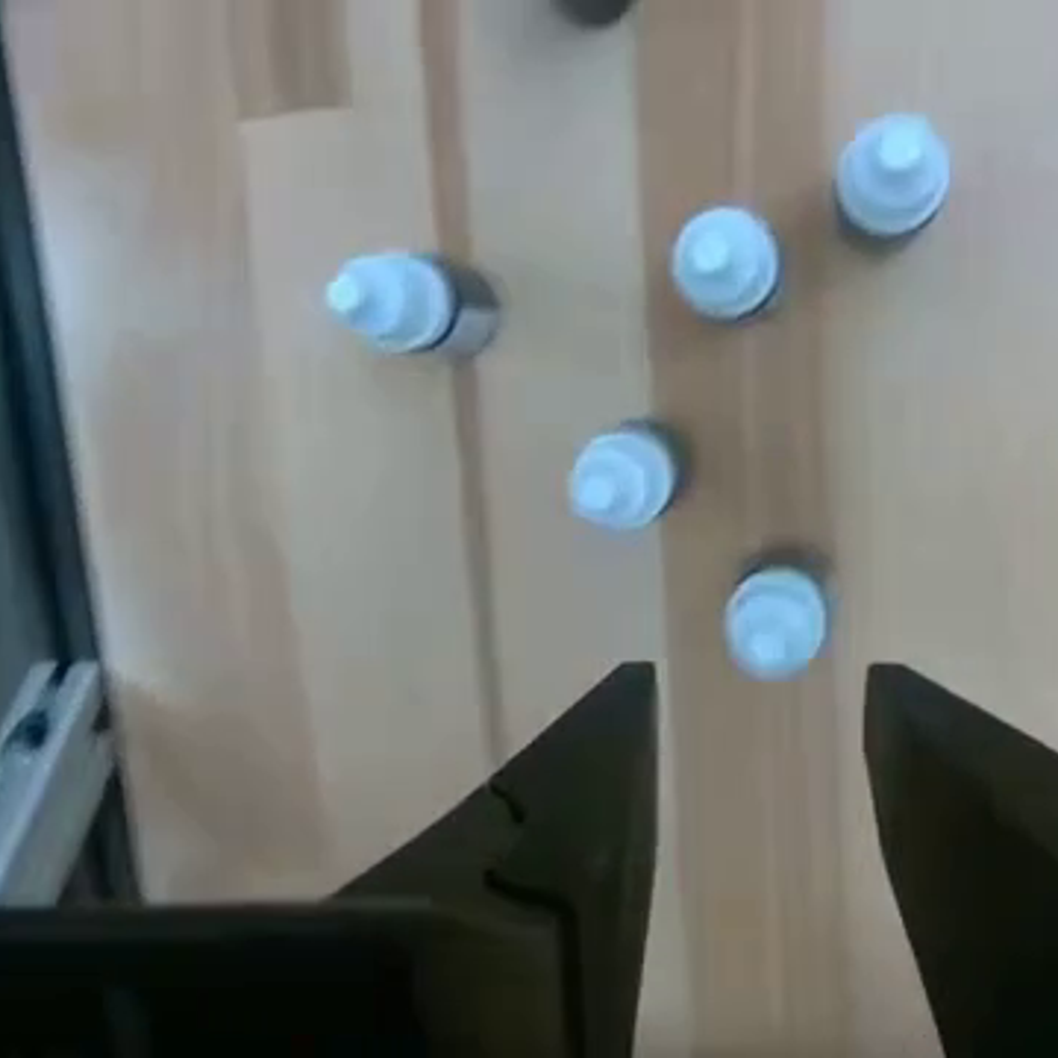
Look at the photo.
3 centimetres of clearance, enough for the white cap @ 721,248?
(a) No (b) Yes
(b) Yes

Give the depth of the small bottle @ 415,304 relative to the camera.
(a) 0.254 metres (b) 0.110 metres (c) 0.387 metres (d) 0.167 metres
(d) 0.167 metres

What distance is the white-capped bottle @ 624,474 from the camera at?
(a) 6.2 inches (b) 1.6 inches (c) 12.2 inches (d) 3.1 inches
(a) 6.2 inches

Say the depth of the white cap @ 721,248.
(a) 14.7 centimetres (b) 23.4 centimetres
(a) 14.7 centimetres

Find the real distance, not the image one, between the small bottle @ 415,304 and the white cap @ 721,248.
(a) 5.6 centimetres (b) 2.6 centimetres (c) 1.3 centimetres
(a) 5.6 centimetres

